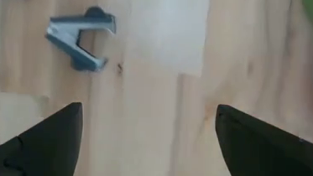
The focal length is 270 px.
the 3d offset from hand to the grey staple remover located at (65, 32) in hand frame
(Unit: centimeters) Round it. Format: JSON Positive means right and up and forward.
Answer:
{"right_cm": -6, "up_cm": 1, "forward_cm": 12}
